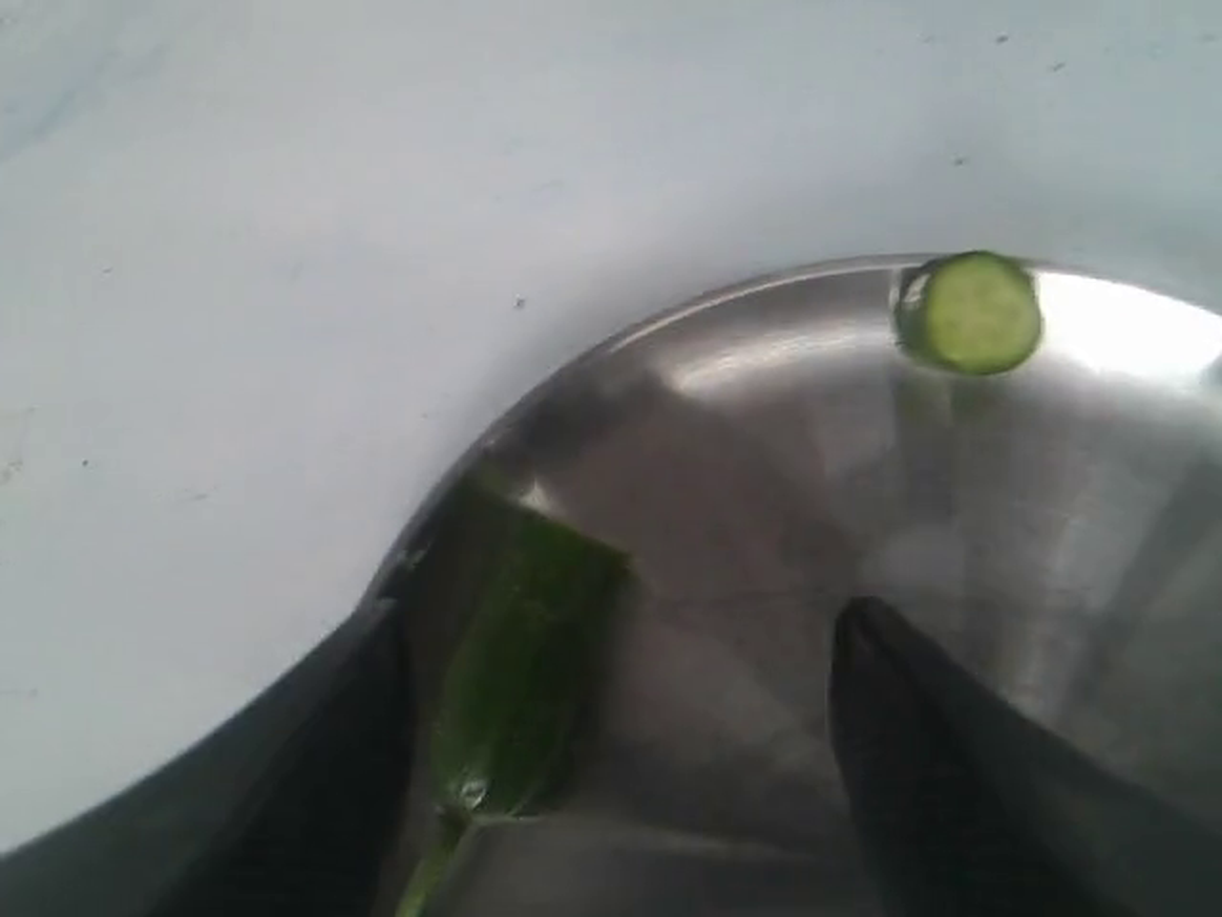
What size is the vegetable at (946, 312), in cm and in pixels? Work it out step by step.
Actual size ≈ 3.2 cm
Edge pixels: (896, 312), (1039, 312)
Size in the image = 1039 - 896 = 143 px
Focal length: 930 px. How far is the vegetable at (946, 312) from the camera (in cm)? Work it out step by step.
Depth = focal length × actual size / size in the image = 930 × 3.2 / 143 = 20.8 cm
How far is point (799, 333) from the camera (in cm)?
22.6
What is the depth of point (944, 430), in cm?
21.4
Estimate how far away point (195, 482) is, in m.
0.245
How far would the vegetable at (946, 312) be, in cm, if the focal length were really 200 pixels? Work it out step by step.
Depth = focal length × actual size / size in the image = 200 × 3.2 / 143 = 4.5 cm
